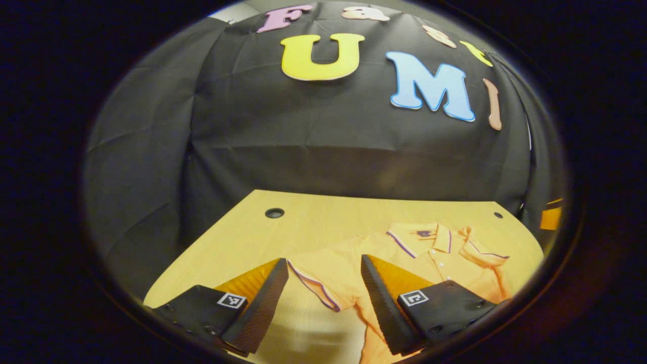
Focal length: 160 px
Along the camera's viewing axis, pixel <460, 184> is 51.9 cm out.
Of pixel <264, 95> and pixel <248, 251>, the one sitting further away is pixel <264, 95>.
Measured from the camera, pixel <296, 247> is 32.1 cm away.
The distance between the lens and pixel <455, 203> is 49.3 cm.
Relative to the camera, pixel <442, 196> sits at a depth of 55.0 cm.
